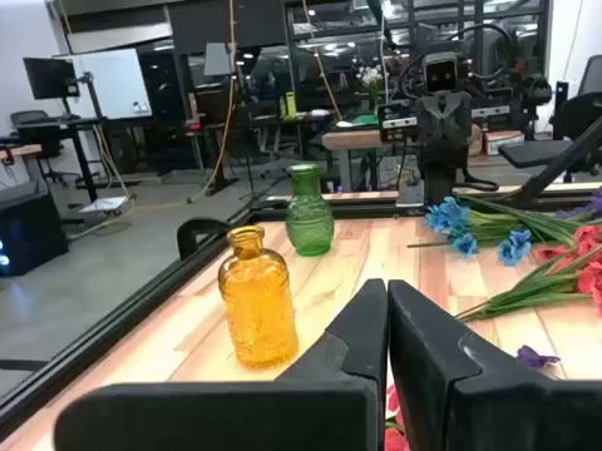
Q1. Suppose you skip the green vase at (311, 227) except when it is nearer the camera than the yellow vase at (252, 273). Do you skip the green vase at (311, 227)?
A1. yes

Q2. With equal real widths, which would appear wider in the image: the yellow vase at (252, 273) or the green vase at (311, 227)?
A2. the yellow vase

